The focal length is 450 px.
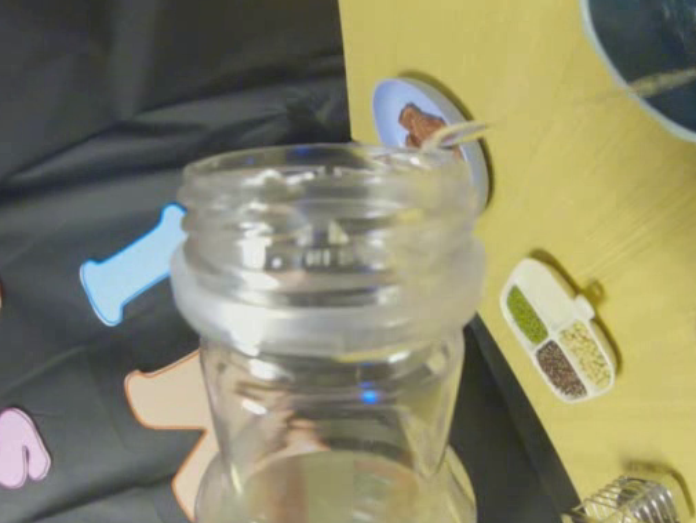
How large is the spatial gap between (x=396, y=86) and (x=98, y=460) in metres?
0.916

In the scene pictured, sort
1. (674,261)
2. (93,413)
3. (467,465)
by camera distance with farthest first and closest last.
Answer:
(93,413) > (467,465) > (674,261)

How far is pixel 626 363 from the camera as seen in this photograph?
0.335 meters

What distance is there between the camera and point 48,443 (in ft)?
2.503

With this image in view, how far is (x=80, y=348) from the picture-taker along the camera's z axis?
0.842m

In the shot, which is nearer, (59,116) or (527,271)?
(527,271)

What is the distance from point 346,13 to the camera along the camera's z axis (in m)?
0.453

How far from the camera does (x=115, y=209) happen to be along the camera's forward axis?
93.6 cm

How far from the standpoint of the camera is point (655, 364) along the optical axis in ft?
0.970

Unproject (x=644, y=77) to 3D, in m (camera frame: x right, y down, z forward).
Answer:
(0.097, -0.078, 0.116)

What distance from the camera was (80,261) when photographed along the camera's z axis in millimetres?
918

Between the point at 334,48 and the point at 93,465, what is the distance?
121.1 centimetres

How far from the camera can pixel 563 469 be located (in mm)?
654

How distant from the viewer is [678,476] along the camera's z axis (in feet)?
0.938

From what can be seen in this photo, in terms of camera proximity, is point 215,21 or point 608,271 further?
point 215,21

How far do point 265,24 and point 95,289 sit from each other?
0.782 m

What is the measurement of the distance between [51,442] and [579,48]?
112.7 cm

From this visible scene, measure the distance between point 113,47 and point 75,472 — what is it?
3.562ft

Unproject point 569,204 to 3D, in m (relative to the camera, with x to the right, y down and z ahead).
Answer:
(0.175, -0.059, 0.330)

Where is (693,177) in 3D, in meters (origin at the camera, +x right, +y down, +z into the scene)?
(0.194, -0.068, 0.199)

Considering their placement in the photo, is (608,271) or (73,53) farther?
(73,53)

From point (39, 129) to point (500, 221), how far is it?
1105mm

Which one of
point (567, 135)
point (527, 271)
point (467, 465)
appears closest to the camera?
point (567, 135)
